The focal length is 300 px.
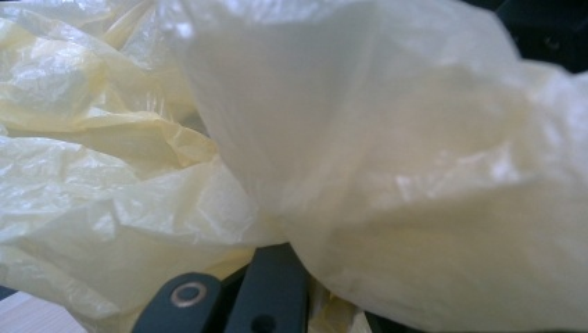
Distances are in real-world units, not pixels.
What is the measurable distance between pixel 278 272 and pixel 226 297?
11mm

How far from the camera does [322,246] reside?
0.230 feet

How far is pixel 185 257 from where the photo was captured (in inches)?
3.14

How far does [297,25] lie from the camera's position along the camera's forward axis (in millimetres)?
72

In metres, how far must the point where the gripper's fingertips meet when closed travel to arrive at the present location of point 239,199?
0.039

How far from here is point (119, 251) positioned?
8.2cm

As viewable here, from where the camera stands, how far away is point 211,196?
85 mm

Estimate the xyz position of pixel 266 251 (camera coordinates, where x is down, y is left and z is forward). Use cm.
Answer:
(2.0, 0.6, 7.0)

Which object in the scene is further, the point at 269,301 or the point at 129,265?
the point at 129,265

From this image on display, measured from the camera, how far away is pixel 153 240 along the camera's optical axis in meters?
0.080

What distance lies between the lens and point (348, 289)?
0.069 metres

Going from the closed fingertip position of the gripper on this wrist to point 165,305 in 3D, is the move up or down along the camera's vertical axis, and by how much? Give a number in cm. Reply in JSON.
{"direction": "down", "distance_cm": 1.8}

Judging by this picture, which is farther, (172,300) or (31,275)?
(31,275)

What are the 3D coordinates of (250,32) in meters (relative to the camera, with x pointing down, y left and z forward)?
(-0.033, 0.011, 0.075)

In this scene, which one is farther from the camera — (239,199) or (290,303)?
(239,199)

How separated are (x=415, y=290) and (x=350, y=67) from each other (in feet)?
0.172

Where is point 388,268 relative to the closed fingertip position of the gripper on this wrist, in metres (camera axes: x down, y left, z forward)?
(0.015, -0.011, -0.048)

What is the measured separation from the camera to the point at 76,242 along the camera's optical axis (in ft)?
0.271

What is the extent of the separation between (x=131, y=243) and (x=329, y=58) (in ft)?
0.233

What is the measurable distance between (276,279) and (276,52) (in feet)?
0.171

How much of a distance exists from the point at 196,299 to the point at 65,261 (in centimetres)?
5.4

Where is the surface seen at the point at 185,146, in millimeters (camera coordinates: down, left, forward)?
(-7, 36, 100)

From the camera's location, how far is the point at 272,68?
0.242 feet
